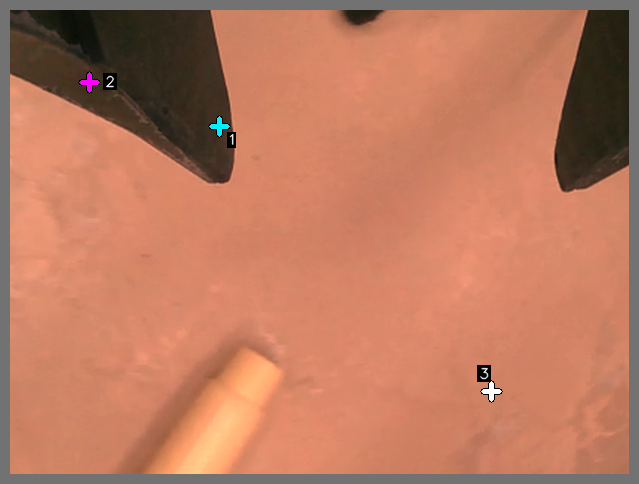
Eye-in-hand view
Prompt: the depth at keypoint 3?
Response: ~338 mm

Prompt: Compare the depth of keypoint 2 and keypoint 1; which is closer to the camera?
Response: Keypoint 2

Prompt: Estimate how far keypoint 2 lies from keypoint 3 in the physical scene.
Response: ~296 mm

